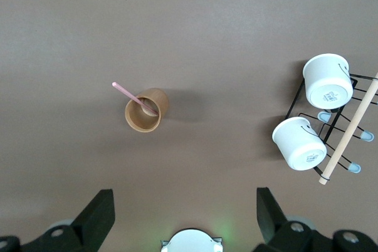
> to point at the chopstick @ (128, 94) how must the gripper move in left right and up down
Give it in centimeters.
Just 13.2 cm to the left and 3.8 cm up.
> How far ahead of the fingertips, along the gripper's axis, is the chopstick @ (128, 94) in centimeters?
Still 32.6 cm.
